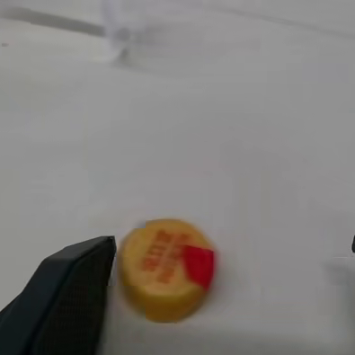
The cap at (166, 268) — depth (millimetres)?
93 millimetres
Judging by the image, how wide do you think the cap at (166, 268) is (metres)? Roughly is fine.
0.03 metres
